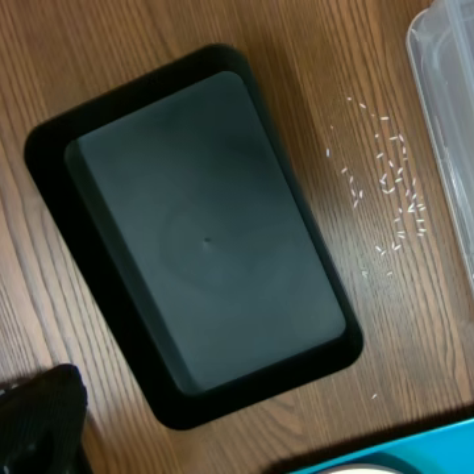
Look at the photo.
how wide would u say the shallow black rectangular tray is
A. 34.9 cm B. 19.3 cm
B
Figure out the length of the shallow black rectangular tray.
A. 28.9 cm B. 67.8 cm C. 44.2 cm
A
